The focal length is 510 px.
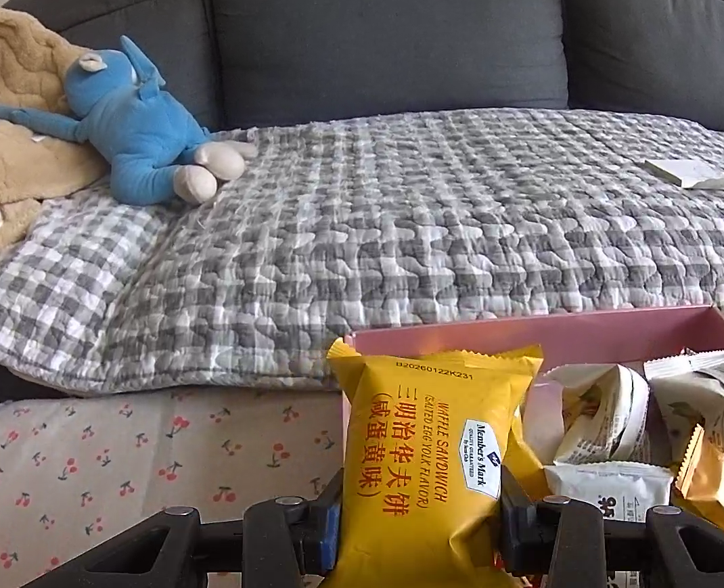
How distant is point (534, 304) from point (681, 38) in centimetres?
70.5

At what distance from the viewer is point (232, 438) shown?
0.300 m

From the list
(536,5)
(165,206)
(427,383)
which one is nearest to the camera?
(427,383)

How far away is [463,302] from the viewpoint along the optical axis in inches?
13.03

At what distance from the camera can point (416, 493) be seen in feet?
0.355

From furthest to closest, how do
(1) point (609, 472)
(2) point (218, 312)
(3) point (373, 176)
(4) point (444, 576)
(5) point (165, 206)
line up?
(5) point (165, 206)
(3) point (373, 176)
(2) point (218, 312)
(1) point (609, 472)
(4) point (444, 576)

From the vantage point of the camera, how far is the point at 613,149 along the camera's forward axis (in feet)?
1.732

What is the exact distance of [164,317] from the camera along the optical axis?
354mm

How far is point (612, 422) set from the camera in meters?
0.214

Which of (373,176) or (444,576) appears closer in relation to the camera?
(444,576)

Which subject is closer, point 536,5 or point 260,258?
point 260,258

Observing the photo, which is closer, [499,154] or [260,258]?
[260,258]

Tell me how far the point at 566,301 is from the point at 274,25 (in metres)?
0.626

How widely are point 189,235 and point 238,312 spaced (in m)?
0.149

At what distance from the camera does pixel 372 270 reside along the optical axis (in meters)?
0.351

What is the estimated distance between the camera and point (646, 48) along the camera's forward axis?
26.69 inches

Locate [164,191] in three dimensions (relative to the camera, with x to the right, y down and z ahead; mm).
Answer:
(-227, -120, 541)

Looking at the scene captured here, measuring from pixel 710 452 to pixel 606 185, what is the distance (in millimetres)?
285

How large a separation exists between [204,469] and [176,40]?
0.712m

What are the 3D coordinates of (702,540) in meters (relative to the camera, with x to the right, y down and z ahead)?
(0.060, 0.043, 0.067)

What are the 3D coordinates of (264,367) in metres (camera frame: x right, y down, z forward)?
(-0.064, 0.047, 0.323)

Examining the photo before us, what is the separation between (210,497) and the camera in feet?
0.866

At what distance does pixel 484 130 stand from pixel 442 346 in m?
0.424
